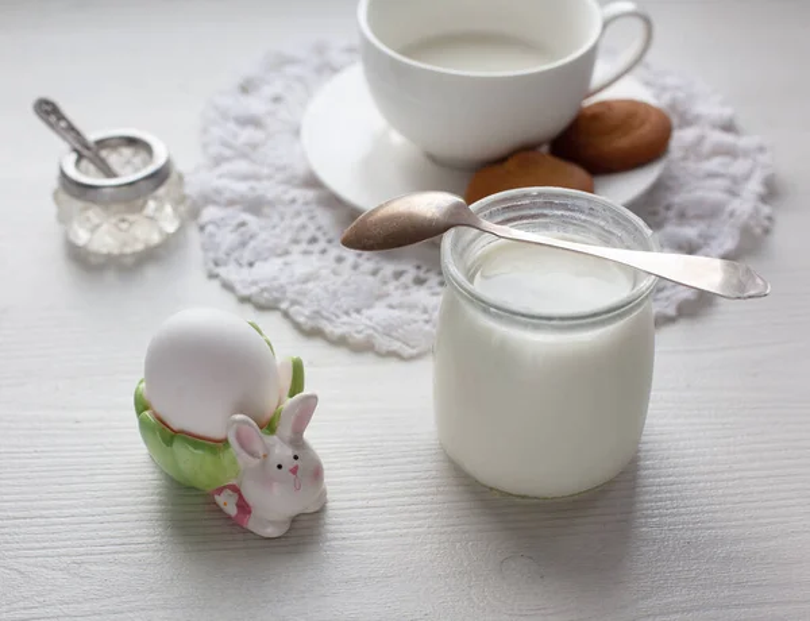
If you measured straight from the ceramic bunny egg holder @ (x=230, y=419) to the rabbit figurine @ (x=274, y=471) with a ruler, what would you get, in cm?
Answer: 2.5 cm
What's the depth to the ceramic bunny egg holder?
(A) 52.9 cm
(B) 111.5 cm
Answer: A
what is distance of the rabbit figurine to the camera
(A) 20.6 cm
(B) 54.0 cm
(C) 33.3 cm
(D) 12.7 cm
Answer: B
Kindly provide the distance between the silver spoon @ (x=454, y=212) and the white saucer @ (x=398, y=161).
(A) 33.1 cm
(B) 9.6 cm
(C) 17.8 cm
(D) 61.2 cm
Answer: C
The spot at pixel (x=285, y=261) is how far from the camera?
(A) 67.1 cm
(B) 108.5 cm
Answer: A
How far does the camera sit from the silver spoon @ (x=454, y=212)?
(A) 6.4 cm
(B) 26.6 cm
(C) 54.2 cm
(D) 13.1 cm
Answer: C
Is the spot at pixel (x=254, y=34) out past 50 cm from the camera?
(A) Yes
(B) No
Answer: A
